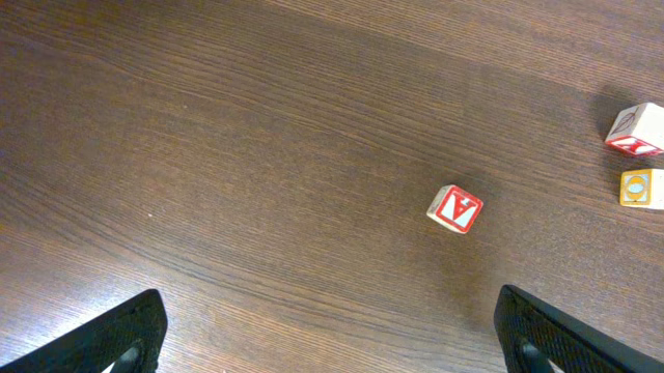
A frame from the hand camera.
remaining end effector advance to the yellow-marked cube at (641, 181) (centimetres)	17.6
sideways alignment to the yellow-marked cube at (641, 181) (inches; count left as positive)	-9.9
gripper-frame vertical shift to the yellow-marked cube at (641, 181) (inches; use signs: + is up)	-1.7
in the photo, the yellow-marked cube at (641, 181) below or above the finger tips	above
